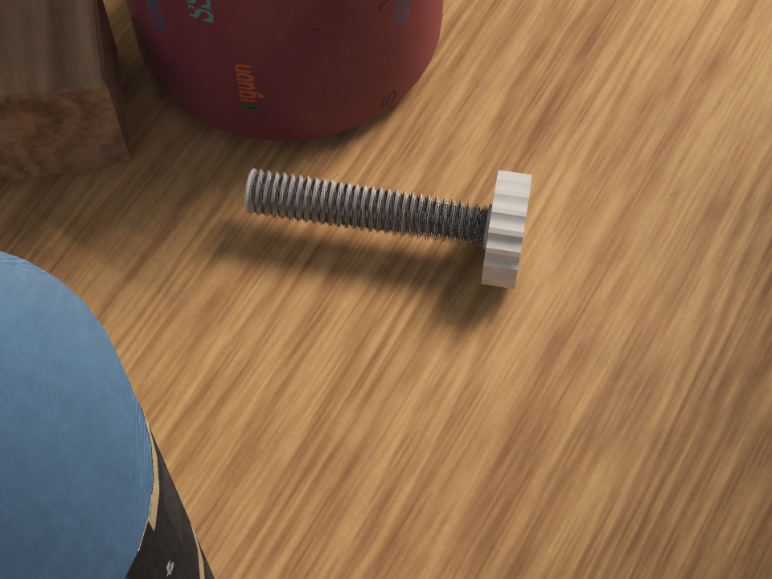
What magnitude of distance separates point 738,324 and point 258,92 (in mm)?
134

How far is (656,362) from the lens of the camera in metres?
0.345

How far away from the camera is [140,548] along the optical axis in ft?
0.671

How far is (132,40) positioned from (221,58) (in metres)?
0.062

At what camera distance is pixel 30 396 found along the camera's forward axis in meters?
0.174

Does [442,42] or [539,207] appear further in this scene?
[442,42]

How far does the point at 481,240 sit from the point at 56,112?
0.362 feet

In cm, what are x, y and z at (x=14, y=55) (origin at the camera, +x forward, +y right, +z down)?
(34.2, -9.2, -5.8)

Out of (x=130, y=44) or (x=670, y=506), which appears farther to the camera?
(x=130, y=44)

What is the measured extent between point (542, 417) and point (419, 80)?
0.104m

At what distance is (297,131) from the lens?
36.3 cm

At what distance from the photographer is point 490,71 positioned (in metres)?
0.384

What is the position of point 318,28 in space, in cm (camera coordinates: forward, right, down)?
(32.7, -1.6, -6.2)

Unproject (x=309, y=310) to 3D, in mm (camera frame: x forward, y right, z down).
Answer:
(351, -19, 5)

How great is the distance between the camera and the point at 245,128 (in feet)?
1.193

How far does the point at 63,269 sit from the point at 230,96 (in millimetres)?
62

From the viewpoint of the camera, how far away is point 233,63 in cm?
33.8

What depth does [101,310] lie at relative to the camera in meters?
0.352

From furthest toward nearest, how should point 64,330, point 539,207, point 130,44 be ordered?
point 130,44 > point 539,207 > point 64,330

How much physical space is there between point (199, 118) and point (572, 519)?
144mm

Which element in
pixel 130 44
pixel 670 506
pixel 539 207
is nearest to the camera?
pixel 670 506

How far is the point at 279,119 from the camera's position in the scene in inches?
14.10
